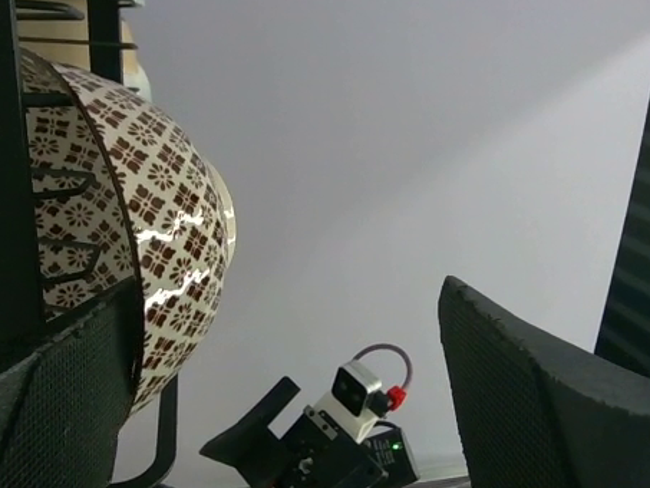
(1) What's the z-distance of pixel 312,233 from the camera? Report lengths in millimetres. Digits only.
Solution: 893
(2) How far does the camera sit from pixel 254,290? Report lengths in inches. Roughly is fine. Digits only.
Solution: 36
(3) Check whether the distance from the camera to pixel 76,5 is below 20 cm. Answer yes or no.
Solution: No.
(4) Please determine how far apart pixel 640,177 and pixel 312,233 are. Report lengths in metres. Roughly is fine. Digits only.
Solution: 1.86
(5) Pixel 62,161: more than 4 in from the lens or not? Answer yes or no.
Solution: Yes.
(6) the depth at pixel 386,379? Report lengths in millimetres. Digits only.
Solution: 1020
